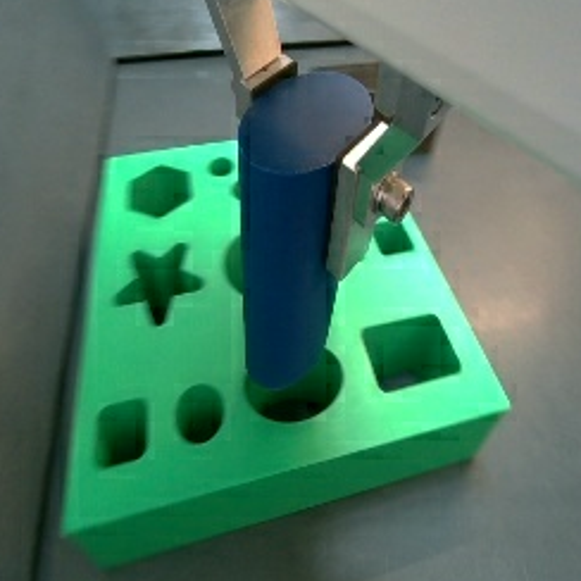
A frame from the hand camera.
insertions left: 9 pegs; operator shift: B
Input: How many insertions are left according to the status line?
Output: 9 pegs
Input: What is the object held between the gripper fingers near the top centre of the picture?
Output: A blue peg
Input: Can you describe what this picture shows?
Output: A robot gripper is holding a blue peg over a green block that has holes of various shapes cut into it.
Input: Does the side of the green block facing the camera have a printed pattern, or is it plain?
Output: It is plain green with no printed pattern.
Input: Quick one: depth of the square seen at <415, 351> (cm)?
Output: 25.9 centimeters
